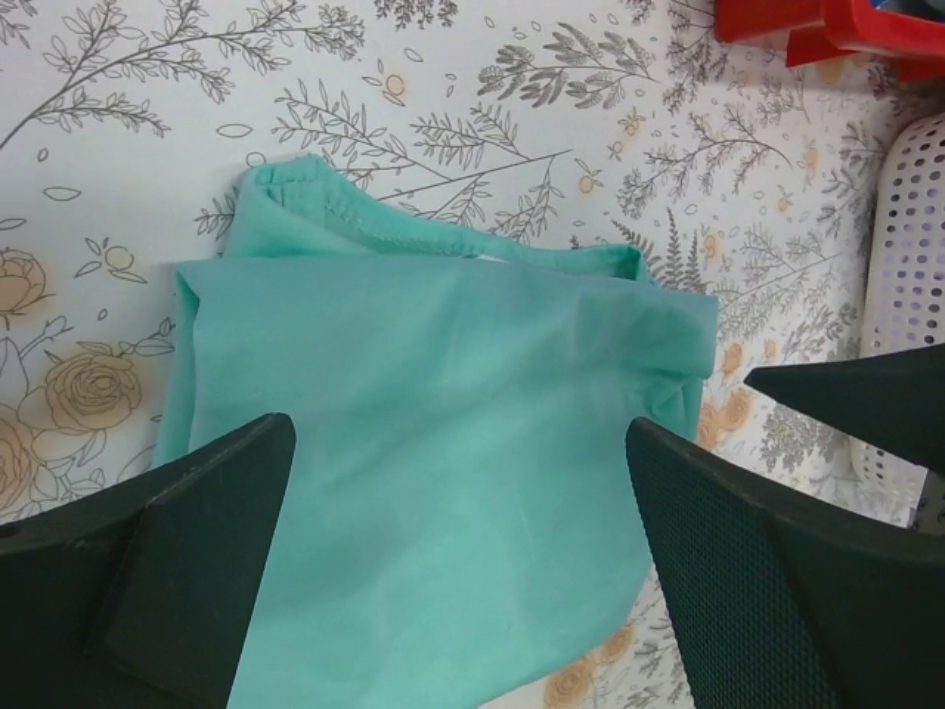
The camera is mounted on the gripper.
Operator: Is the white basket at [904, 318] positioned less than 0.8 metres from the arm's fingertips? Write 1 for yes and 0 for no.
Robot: 1
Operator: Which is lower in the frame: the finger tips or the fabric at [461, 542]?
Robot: In the frame, the fabric at [461, 542] appears lower than the finger tips.
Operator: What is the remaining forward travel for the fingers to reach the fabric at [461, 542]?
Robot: Still 15 millimetres.
